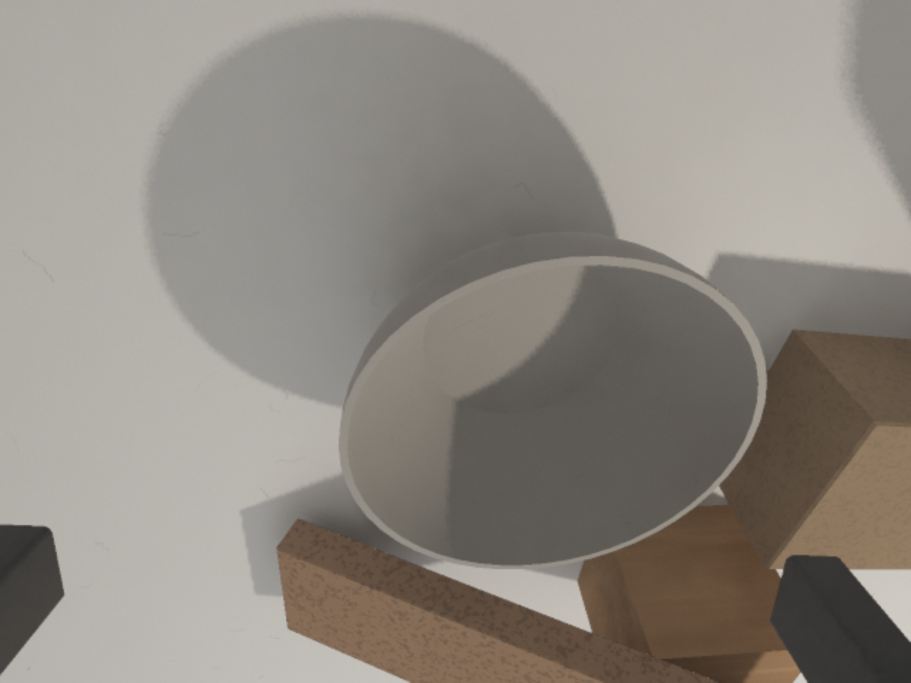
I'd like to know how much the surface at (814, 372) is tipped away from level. 90°
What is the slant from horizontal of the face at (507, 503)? 65°
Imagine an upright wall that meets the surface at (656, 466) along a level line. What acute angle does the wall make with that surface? 20°
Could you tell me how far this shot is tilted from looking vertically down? 38°
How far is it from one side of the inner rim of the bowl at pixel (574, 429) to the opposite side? 10 cm
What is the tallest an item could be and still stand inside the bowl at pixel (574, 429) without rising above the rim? 4 cm
